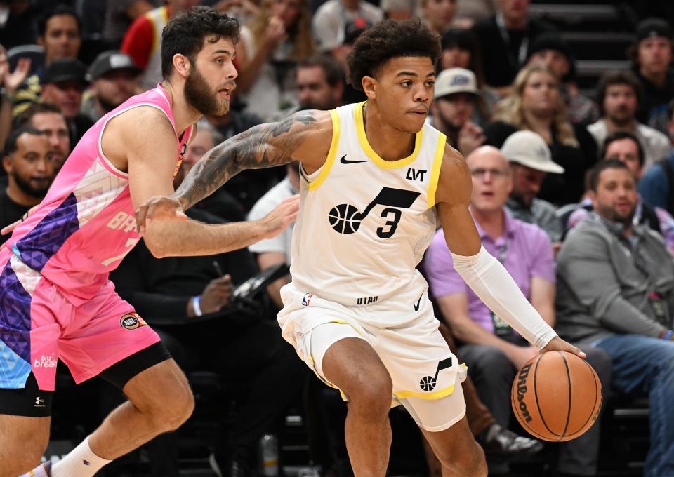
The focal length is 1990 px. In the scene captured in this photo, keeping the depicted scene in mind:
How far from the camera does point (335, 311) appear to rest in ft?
29.3

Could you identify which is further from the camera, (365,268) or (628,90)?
(628,90)

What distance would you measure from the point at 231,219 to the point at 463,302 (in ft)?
6.21

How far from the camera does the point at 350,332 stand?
8.71 meters

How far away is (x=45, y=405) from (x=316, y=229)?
146cm

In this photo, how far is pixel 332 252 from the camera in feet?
29.8

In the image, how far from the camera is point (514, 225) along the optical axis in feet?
45.6

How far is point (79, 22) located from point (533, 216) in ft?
16.1

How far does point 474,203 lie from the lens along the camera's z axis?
1377 cm

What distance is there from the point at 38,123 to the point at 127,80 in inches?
83.8

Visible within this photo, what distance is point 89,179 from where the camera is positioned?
8810 mm

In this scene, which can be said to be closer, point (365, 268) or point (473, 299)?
point (365, 268)

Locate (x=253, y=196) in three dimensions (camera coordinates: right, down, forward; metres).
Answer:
(-0.66, -0.33, 15.92)

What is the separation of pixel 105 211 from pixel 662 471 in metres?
4.88

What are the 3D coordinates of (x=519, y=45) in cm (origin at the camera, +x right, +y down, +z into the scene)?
(186, -197, 2031)

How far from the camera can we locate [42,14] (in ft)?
63.2

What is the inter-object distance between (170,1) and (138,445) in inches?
344

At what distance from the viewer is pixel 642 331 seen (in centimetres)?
1343

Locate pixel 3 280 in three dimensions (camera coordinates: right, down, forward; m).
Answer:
(-1.47, 0.19, 8.80)

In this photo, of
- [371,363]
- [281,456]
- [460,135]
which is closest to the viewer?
[371,363]

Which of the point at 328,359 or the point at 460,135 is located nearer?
the point at 328,359

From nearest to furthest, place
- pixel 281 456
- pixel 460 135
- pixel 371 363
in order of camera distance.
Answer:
1. pixel 371 363
2. pixel 281 456
3. pixel 460 135

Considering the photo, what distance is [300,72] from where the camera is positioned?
1641 centimetres
